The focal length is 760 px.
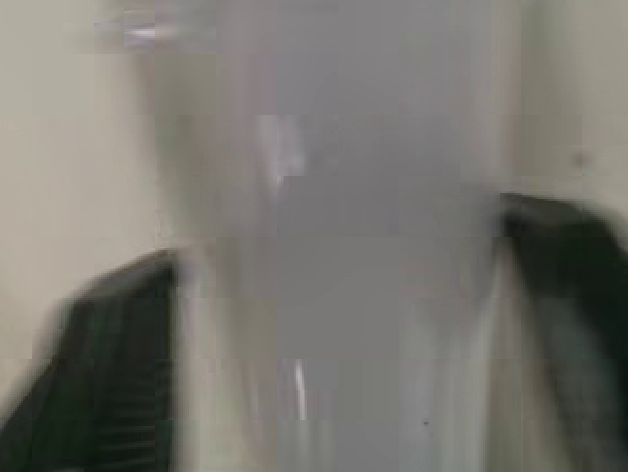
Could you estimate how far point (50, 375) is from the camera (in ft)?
0.247

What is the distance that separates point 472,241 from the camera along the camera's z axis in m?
0.105

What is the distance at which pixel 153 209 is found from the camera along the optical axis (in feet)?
0.456

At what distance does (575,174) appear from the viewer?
11.2 cm

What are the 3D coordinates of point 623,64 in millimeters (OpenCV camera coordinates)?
(45, -25, 110)

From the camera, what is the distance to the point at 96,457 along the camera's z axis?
0.068m

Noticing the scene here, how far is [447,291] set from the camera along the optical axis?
10.5 centimetres

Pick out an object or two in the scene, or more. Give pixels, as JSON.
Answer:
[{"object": "clear barrel", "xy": [354, 228]}]

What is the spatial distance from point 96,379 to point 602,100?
0.265 ft

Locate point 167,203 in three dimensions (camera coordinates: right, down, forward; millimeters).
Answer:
(-27, -6, 137)

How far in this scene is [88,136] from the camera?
0.470 feet

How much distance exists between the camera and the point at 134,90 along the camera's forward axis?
136mm
